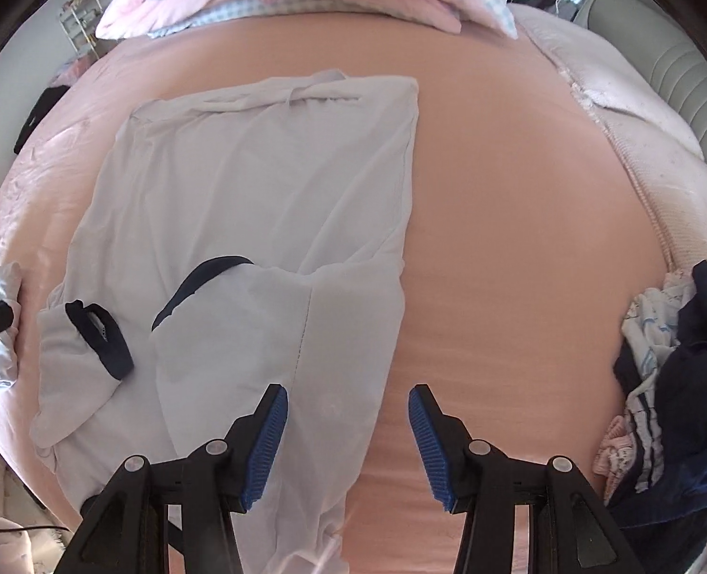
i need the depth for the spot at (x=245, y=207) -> 20.8 centimeters
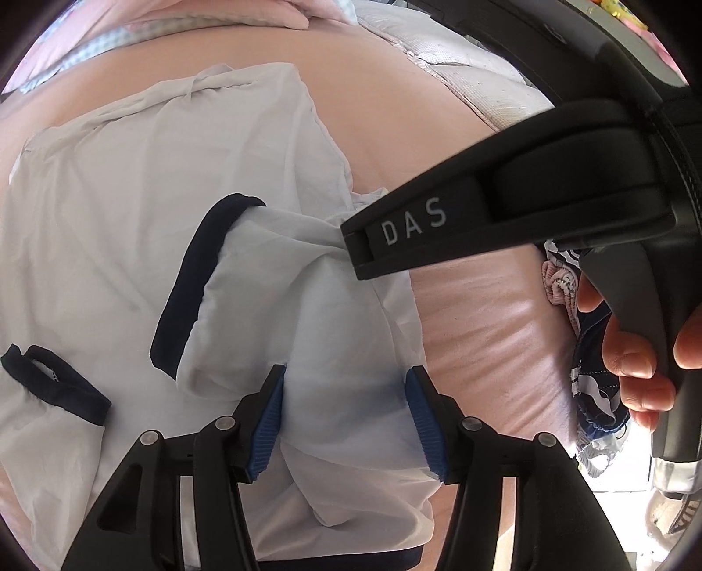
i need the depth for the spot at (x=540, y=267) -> 23.3 centimeters
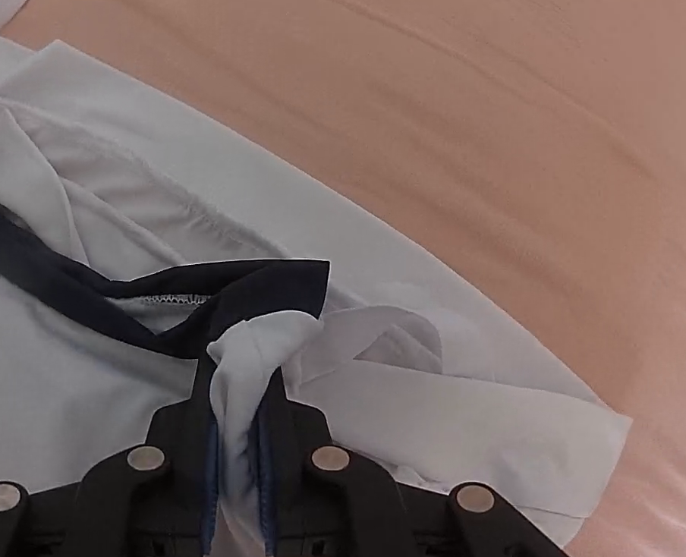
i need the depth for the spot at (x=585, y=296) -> 16.8 centimeters
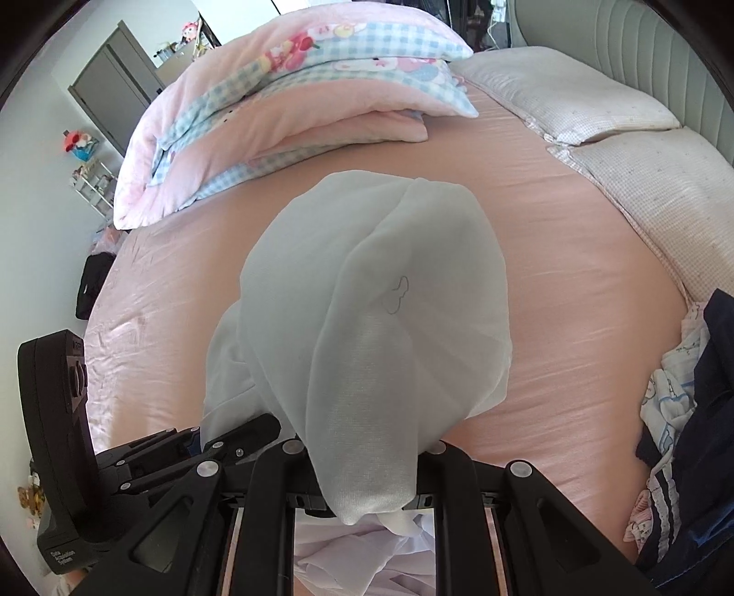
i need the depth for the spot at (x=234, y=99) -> 41.8 centimeters
